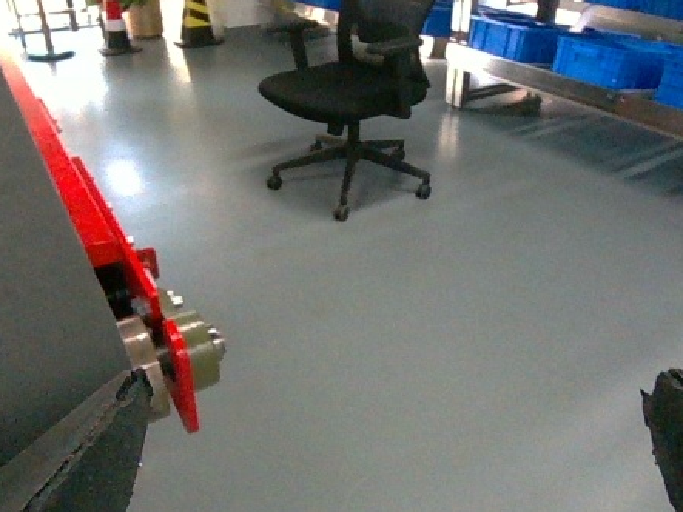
- Which one is less deep in the scene, the surface at (561, 73) or the surface at (99, 323)?
= surface at (99, 323)
- What's the range from the camera to the surface at (191, 375), in inches?
= 18.5
- Which is nearest the camera out of the surface at (70, 303) and the surface at (43, 127)?
= surface at (70, 303)
- Which is at less depth: the surface at (134, 279) or the surface at (0, 151)?
= surface at (134, 279)
- How far apart are the surface at (561, 73) and the surface at (0, 151) in real space, point to point, in inches?
= 92.8
